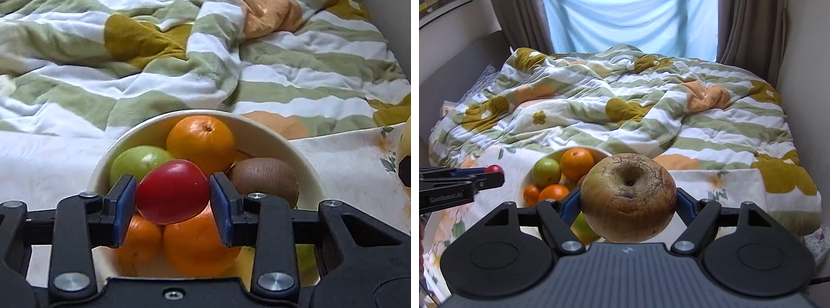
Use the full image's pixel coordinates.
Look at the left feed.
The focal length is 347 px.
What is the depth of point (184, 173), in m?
0.14
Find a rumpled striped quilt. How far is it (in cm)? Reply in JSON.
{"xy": [81, 21], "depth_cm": 64.6}
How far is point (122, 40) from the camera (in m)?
0.64
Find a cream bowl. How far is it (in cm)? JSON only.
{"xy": [306, 166], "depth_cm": 27.9}
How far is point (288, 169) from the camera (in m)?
0.26
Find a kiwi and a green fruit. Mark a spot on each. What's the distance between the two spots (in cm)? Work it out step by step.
Kiwi: at (264, 180), depth ≈ 25.3 cm
Green fruit: at (138, 161), depth ≈ 24.2 cm
Gap across the image ≈ 9.5 cm
Depth gap = 25.3 − 24.2 = 1.1 cm
Straight-line distance = √(gap across the image² + depth gap²) = √(9.5² + 1.1²) = 9.6 cm
